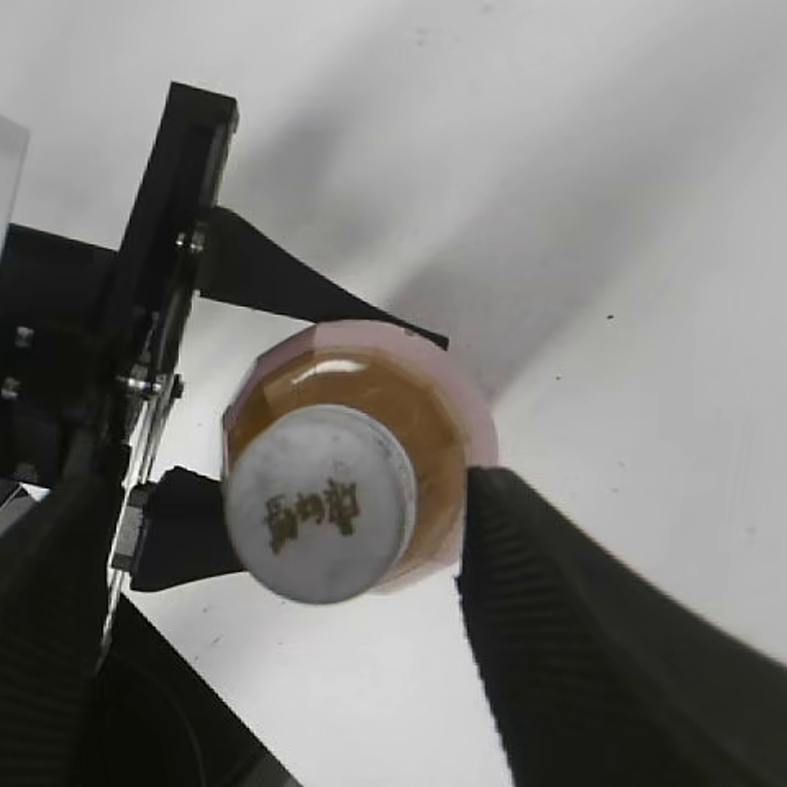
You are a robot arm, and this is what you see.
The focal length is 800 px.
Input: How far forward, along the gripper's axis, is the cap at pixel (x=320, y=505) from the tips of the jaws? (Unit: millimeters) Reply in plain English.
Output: The cap at pixel (x=320, y=505): 8 mm.
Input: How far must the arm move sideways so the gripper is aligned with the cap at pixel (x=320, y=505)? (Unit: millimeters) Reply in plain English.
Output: 6 mm right to line up with the cap at pixel (x=320, y=505).
